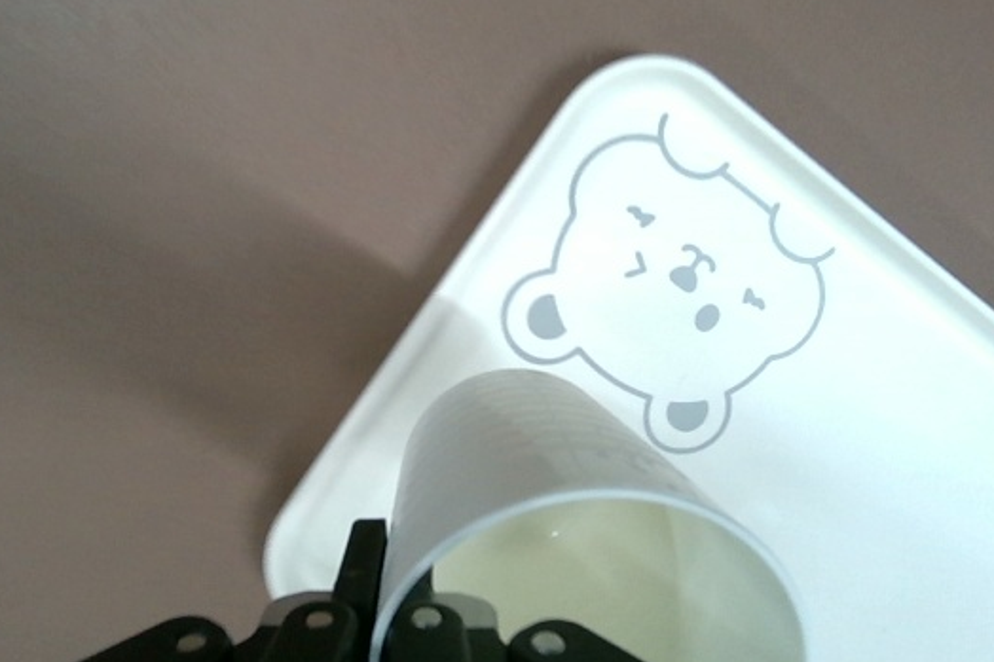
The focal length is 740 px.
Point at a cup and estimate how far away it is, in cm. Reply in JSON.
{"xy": [530, 444], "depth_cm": 14.9}
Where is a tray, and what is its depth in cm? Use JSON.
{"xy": [668, 260], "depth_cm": 24.1}
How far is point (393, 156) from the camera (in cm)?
22.9
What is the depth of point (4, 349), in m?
0.228
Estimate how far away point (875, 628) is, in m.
0.285
